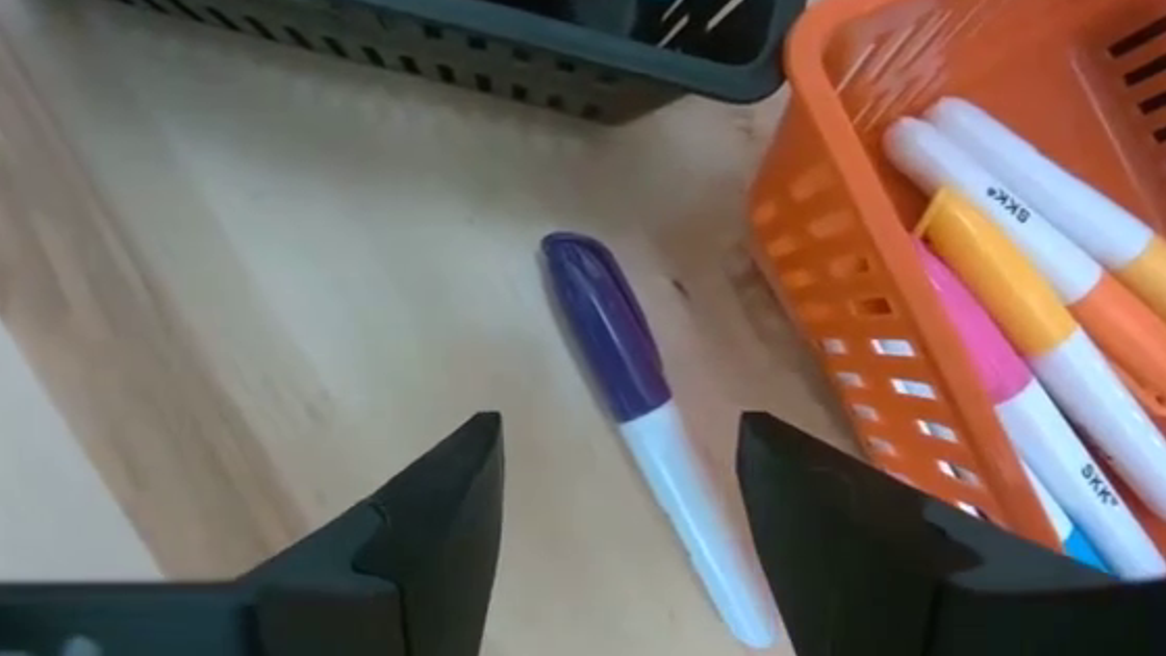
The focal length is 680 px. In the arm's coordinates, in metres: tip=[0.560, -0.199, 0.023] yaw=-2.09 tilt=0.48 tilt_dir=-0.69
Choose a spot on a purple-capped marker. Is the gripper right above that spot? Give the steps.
Purple-capped marker: pixel (648, 430)
Spot straight below the gripper: (596, 424)
Error right in the picture ≈ 0.009 m
Error up in the picture ≈ -0.001 m
Picture right, in the arm's axes = (cos(yaw), sin(yaw)) = (cos(-2.09), sin(-2.09)) = (-0.496, -0.868)
Picture up, in the arm's axes = (-sin(yaw), cos(yaw)) = (0.868, -0.496)
Move = error right * picture right + error up * picture up = 0.009 * (-0.496, -0.868) + (-0.001) * (0.868, -0.496) = (-0.005, -0.007) m
Goal = tip + move = (0.560, -0.199) + (-0.005, -0.007) = (0.555, -0.206) m
Distance to move = sqrt((-0.005)^2 + (-0.007)^2) = 0.009 m
Lined up (within 0.02 m)? 0.009 < 0.02, so yes
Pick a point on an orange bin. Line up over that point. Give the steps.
Orange bin: pixel (1015, 253)
Spot straight below the gripper: (596, 424)
Error right in the picture ≈ 0.082 m
Error up in the picture ≈ 0.034 m
Picture right, in the arm's axes = (cos(yaw), sin(yaw)) = (cos(-2.09), sin(-2.09)) = (-0.496, -0.868)
Picture up, in the arm's axes = (-sin(yaw), cos(yaw)) = (0.868, -0.496)
Move = error right * picture right + error up * picture up = 0.082 * (-0.496, -0.868) + 0.034 * (0.868, -0.496) = (-0.011, -0.088) m
Goal = tip + move = (0.560, -0.199) + (-0.011, -0.088) = (0.549, -0.287) m
Distance to move = sqrt((-0.011)^2 + (-0.088)^2) = 0.089 m
Already lined up (within 0.02 m)? 0.089 >= 0.02, so no
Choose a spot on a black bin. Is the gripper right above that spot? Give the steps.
Black bin: pixel (511, 34)
Spot straight below the gripper: (596, 424)
Error right in the picture ≈ -0.019 m
Error up in the picture ≈ 0.053 m
Picture right, in the arm's axes = (cos(yaw), sin(yaw)) = (cos(-2.09), sin(-2.09)) = (-0.496, -0.868)
Picture up, in the arm's axes = (-sin(yaw), cos(yaw)) = (0.868, -0.496)
Move = error right * picture right + error up * picture up = -0.019 * (-0.496, -0.868) + 0.053 * (0.868, -0.496) = (0.055, -0.010) m
Goal = tip + move = (0.560, -0.199) + (0.055, -0.010) = (0.615, -0.209) m
Distance to move = sqrt(0.055^2 + (-0.010)^2) = 0.056 m
Lined up (within 0.02 m)? 0.056 >= 0.02, so no
